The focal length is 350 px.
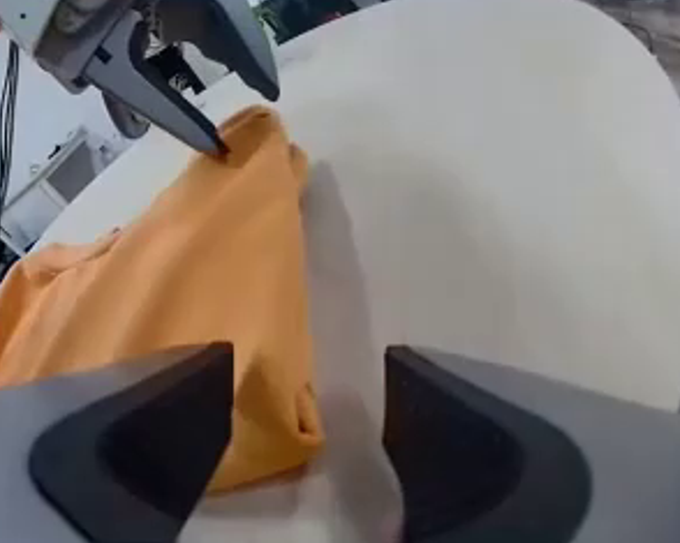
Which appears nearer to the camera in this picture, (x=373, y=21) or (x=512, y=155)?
(x=512, y=155)

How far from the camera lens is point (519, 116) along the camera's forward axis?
197 mm

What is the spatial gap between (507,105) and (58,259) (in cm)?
42.2

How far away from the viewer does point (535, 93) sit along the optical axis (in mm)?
201

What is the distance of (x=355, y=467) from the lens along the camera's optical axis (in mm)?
131

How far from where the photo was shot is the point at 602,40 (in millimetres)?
195

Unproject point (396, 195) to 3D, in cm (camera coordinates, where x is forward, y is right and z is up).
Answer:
(20.9, 3.5, 4.6)

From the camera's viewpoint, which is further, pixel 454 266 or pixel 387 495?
pixel 454 266

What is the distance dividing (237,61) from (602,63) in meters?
0.253

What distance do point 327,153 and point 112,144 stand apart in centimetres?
364.2

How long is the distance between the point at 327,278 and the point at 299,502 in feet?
0.353

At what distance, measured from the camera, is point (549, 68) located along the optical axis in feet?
0.684

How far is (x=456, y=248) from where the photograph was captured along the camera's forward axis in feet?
0.546

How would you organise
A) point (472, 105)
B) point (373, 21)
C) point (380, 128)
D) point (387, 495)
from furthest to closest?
point (373, 21)
point (380, 128)
point (472, 105)
point (387, 495)

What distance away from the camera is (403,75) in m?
0.305

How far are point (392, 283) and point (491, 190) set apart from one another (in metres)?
0.072

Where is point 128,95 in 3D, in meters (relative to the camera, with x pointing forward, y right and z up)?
(0.160, -0.122, 0.096)

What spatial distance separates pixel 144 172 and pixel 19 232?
16.017ft

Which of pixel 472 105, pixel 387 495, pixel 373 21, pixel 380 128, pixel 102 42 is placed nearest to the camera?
pixel 387 495

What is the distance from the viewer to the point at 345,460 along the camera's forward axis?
0.439 ft

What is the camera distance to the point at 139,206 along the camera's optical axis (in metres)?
0.408

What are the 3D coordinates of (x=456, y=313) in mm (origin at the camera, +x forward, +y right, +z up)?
(147, 49, -18)

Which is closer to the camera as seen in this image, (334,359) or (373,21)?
(334,359)
